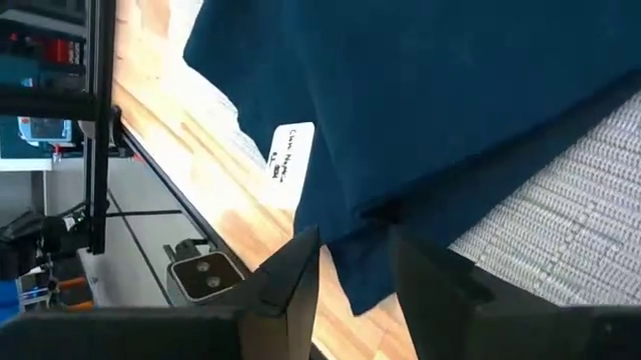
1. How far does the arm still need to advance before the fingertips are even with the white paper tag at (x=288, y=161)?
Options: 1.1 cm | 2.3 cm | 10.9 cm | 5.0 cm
10.9 cm
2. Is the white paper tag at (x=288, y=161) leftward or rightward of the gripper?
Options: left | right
left
